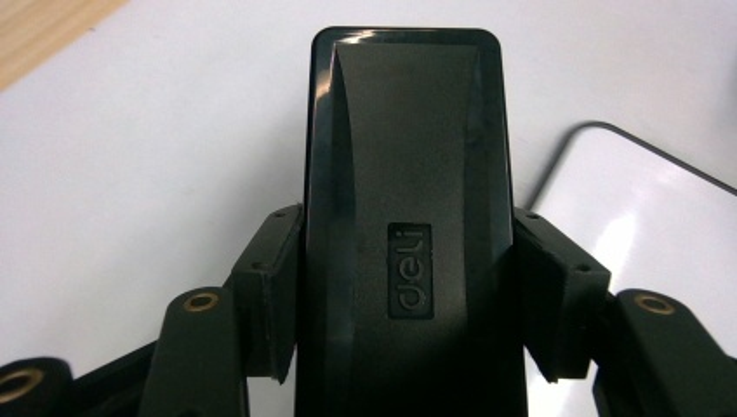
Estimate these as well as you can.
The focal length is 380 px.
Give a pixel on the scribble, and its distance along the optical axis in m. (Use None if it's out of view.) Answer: None
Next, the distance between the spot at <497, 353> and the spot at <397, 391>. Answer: 0.021 m.
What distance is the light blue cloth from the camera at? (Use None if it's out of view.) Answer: None
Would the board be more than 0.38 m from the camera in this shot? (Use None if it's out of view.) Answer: No.
